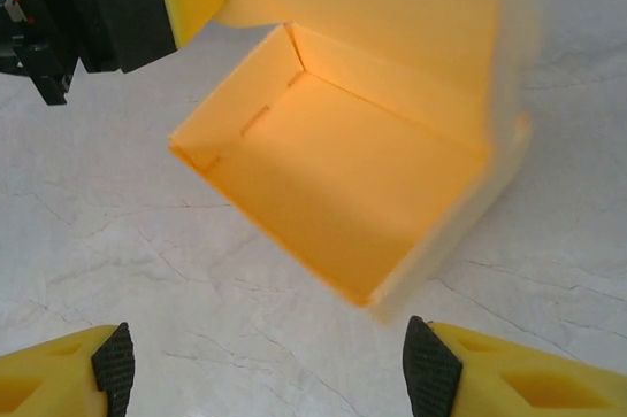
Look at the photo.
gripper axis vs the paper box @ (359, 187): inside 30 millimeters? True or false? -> false
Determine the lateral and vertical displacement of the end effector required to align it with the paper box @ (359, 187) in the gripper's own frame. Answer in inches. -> 2.1 right, then 1.8 down
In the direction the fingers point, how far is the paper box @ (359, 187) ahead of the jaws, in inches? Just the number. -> 6.4
